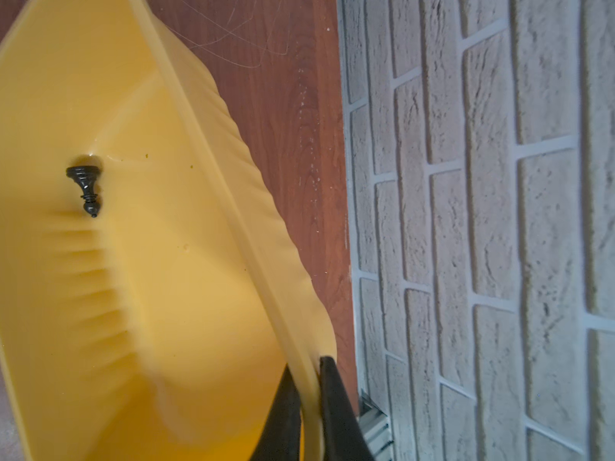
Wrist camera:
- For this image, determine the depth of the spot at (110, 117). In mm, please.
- 173 millimetres
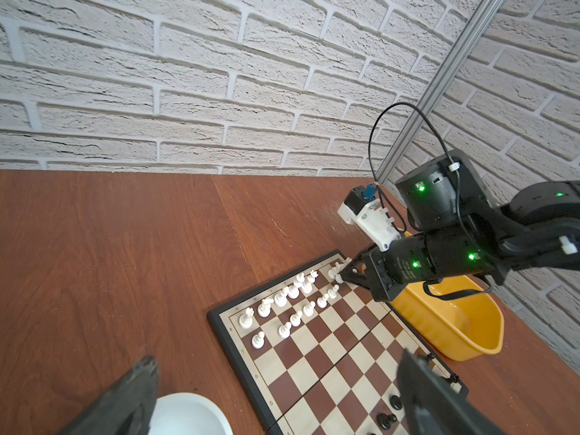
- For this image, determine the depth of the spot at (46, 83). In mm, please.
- 358 millimetres
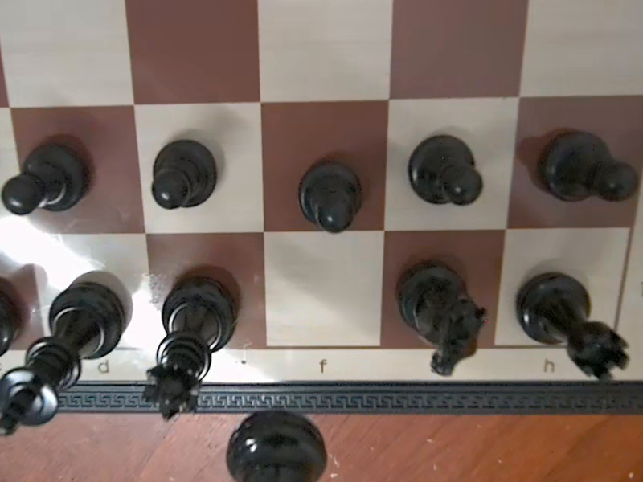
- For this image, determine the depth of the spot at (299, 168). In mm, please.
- 137 millimetres
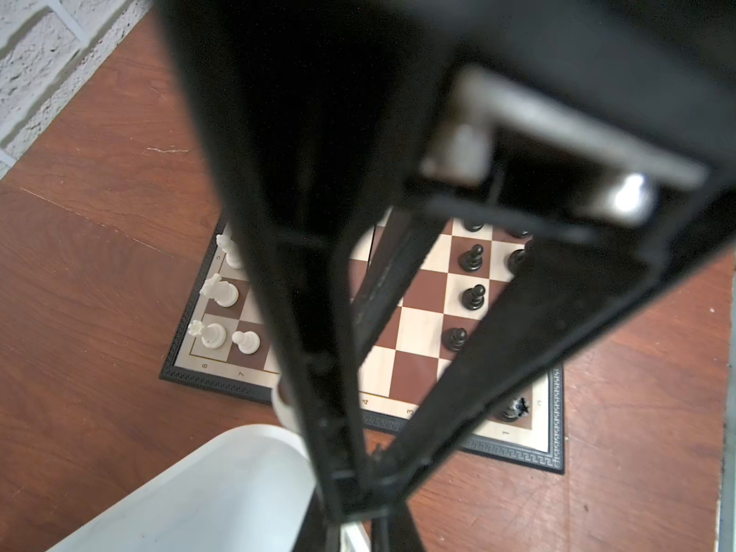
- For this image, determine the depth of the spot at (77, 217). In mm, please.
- 323 millimetres
